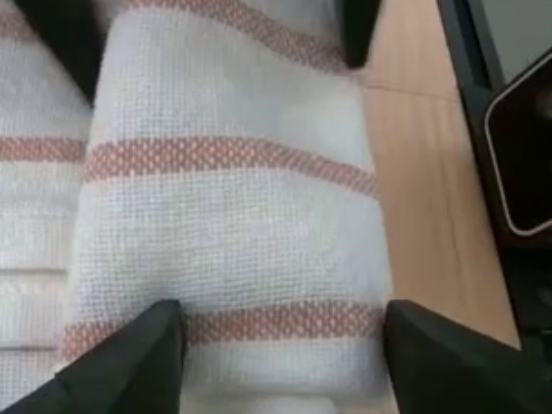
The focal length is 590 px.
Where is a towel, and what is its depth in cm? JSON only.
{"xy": [224, 175], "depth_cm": 11.4}
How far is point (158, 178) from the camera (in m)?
0.113
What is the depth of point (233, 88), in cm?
12.1
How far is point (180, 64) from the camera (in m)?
0.119
